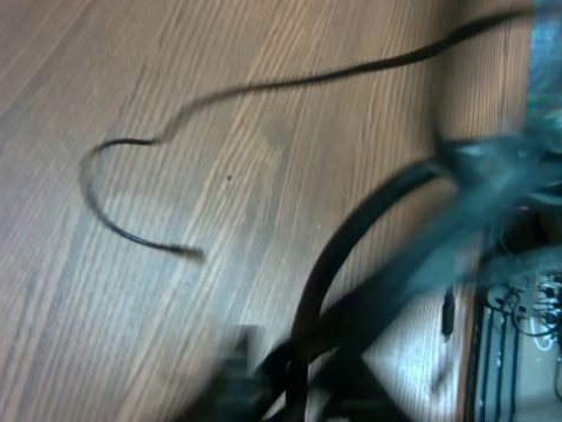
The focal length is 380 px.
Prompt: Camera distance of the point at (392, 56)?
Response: Around 56.1 cm.

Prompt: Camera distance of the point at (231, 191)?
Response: Around 44.7 cm.

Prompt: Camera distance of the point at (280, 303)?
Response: Around 42.4 cm.

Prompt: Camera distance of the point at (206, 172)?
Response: Around 44.7 cm.

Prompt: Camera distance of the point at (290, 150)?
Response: Around 47.9 cm.

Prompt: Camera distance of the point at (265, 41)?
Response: Around 51.6 cm.

